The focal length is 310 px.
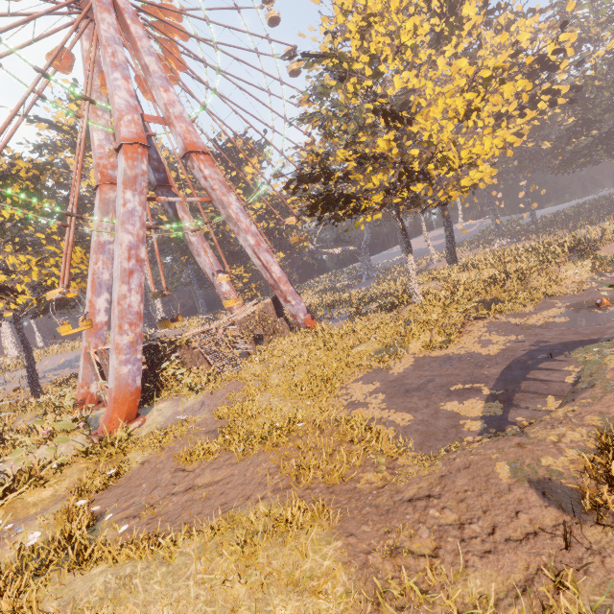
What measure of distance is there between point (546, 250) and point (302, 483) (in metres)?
30.7

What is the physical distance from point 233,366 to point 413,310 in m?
12.5

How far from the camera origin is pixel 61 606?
5336 mm

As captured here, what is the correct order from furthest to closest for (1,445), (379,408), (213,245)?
1. (213,245)
2. (1,445)
3. (379,408)

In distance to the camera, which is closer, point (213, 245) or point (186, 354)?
point (186, 354)

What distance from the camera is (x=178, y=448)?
11.0m

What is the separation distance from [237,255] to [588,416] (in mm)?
49821

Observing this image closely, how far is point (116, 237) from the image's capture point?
689 inches

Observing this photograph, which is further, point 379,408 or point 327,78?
point 327,78

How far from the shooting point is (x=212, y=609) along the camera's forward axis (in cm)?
464

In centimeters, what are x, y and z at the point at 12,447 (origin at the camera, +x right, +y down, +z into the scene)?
(-1482, 709, 1548)

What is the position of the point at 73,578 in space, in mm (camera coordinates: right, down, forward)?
(-4506, 5246, 5922)

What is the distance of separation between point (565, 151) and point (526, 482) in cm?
5642

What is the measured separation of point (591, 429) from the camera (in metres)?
6.51

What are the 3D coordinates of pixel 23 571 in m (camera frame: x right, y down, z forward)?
(-5.90, 5.50, 6.39)

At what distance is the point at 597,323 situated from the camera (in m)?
13.2

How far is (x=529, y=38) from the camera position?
4478 centimetres

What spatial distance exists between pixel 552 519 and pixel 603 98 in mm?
56946

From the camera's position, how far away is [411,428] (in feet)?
30.5

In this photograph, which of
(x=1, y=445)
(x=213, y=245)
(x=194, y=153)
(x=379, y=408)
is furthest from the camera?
(x=213, y=245)

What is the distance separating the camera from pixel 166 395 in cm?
1856

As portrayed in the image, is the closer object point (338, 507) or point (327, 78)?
point (338, 507)

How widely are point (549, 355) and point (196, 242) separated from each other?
26.0 metres
